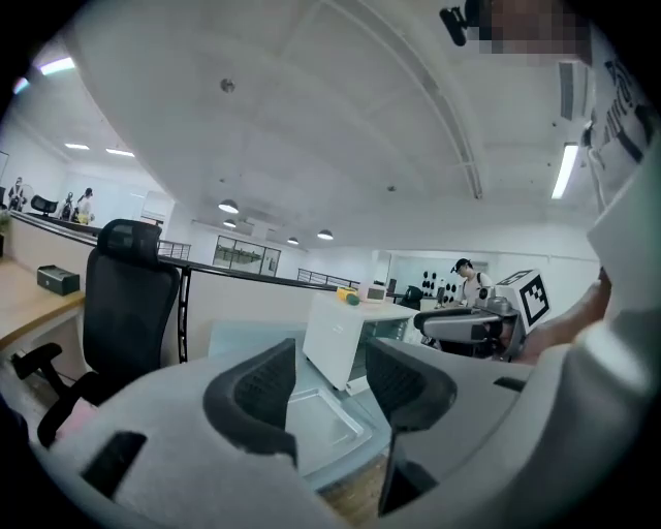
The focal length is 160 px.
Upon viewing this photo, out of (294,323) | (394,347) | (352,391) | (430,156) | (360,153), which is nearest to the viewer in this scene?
(394,347)

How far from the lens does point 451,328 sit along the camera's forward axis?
0.16 metres

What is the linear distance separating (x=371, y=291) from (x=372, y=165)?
137.59 inches

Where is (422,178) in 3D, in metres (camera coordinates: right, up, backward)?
(2.151, 1.947, -3.036)

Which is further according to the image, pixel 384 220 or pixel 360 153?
pixel 384 220

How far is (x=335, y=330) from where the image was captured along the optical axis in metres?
0.47

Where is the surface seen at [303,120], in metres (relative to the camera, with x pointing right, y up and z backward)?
(-0.476, 2.565, -2.218)

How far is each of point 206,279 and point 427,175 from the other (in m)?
4.12

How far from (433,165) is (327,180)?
8.552 ft

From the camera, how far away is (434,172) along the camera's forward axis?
2.72 meters

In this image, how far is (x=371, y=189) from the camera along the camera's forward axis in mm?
3999

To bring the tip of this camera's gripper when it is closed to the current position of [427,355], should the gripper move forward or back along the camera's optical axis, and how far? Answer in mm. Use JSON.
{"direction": "back", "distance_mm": 49}

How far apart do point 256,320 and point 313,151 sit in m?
3.54

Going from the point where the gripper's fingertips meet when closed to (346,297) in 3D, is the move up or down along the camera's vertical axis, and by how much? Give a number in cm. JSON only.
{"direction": "down", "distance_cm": 6.7}

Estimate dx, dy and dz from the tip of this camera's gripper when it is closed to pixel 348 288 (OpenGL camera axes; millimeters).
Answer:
(65, -48, -485)

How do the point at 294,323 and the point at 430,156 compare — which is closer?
the point at 294,323

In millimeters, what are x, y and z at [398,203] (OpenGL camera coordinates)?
(2047, 1781, -4287)

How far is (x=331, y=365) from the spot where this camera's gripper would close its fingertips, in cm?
43.3

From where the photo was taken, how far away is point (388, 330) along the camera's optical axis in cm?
67.0

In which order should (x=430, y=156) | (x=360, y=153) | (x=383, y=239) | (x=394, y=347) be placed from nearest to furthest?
1. (x=394, y=347)
2. (x=430, y=156)
3. (x=360, y=153)
4. (x=383, y=239)

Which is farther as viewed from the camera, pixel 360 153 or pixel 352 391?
pixel 360 153

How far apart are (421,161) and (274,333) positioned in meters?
3.73

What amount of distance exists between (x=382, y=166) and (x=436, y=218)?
6.171 feet

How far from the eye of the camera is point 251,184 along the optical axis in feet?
14.18

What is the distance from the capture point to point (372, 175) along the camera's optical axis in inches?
135.32

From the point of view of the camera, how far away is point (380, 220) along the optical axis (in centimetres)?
465.2

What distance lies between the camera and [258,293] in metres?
0.82
